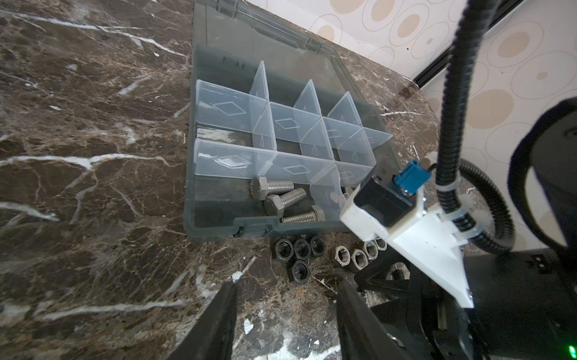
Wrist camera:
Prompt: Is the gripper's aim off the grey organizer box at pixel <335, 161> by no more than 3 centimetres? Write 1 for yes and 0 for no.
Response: 0

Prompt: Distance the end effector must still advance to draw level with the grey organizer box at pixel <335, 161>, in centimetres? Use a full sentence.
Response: Along the tool axis, the grey organizer box at pixel <335, 161> sits beyond the tool tip by 15.0 centimetres.

